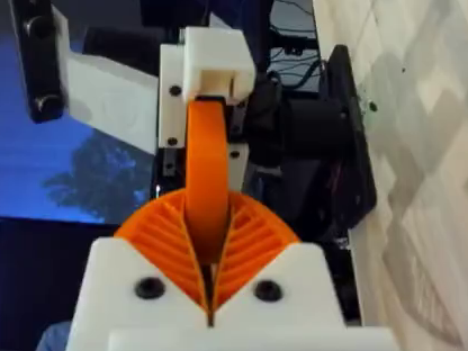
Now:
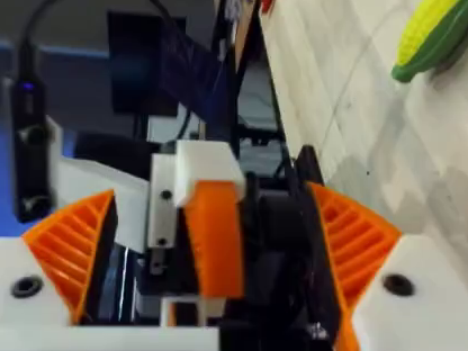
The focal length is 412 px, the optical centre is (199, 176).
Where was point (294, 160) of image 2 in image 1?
[325, 62]
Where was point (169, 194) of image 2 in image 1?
[178, 89]
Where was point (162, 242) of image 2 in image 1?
[172, 142]
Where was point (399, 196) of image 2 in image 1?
[436, 93]
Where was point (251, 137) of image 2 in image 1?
[284, 47]
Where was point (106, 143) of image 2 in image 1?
[116, 39]
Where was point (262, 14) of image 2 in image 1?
out of view
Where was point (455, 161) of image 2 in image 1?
out of view
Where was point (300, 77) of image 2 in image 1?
out of view
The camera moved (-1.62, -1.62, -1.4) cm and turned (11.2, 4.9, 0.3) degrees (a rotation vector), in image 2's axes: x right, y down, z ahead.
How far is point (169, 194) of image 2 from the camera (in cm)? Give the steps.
Match in image 1: (178, 89)
Lens distortion: small
With the camera's turn undone = (178, 89) rotated by (-11.2, -4.9, -0.3) degrees = (143, 171)
Parallax in x = 143 − 169 = -26 px
Pixels from centre = 143 − 199 = -56 px
Depth = (focal length × move right − pixels from centre × move ahead) ÷ parallax = (412 × (-1.62) − (-56) × (-1.4)) ÷ (-26) = (-667.44 − 78.4) ÷ (-26) = -745.84 ÷ (-26) = 28.7 cm
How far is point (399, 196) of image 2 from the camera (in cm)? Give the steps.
Match in image 1: (436, 93)
Lens distortion: small
With the camera's turn undone = (436, 93) rotated by (-11.2, -4.9, -0.3) degrees = (387, 175)
Parallax in y = 175 − 196 = -21 px
Pixels from centre = 175 − 176 = -1 px
Depth = (focal length × move down − pixels from centre × move ahead) ÷ parallax = (412 × (-1.62) − (-1) × (-1.4)) ÷ (-21) = (-667.44 − 1.4) ÷ (-21) = -668.84 ÷ (-21) = 31.8 cm
